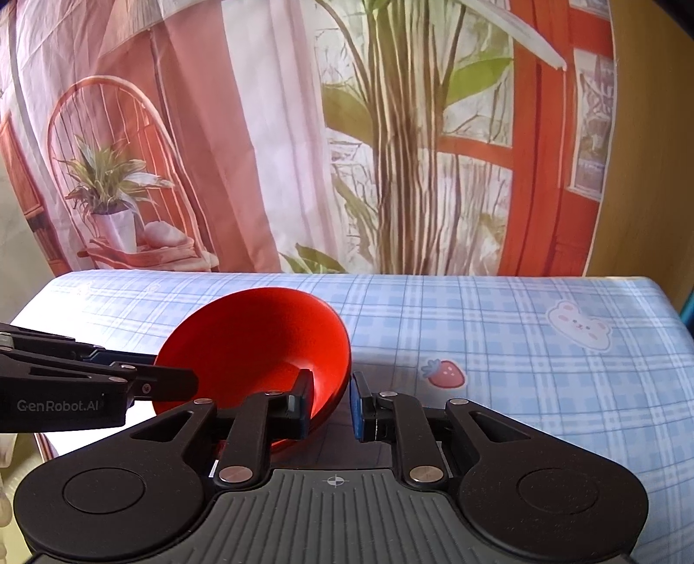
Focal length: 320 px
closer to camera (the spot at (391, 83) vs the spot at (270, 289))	the spot at (270, 289)
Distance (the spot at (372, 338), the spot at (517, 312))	134 mm
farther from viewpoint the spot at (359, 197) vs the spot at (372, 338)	the spot at (359, 197)
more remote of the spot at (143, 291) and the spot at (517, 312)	the spot at (143, 291)
